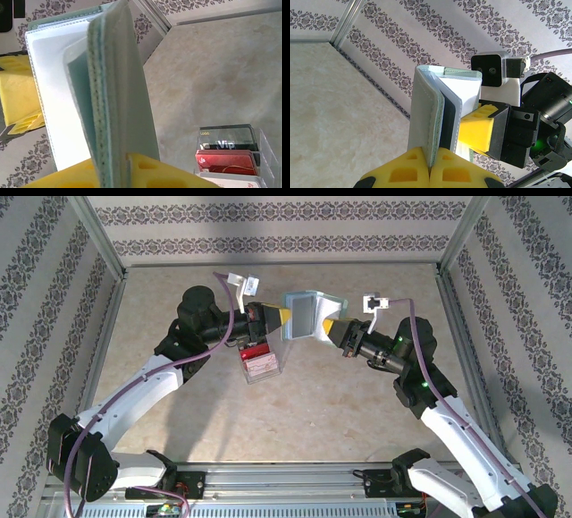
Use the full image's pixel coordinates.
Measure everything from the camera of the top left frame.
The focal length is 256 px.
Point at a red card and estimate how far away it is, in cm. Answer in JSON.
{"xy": [227, 161], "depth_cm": 36.9}
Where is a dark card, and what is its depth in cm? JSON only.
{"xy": [225, 139], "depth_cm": 38.8}
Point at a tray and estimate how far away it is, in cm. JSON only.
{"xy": [269, 170], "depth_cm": 34.6}
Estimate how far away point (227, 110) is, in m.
0.503
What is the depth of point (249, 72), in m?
0.531
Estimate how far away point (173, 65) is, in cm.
74.9
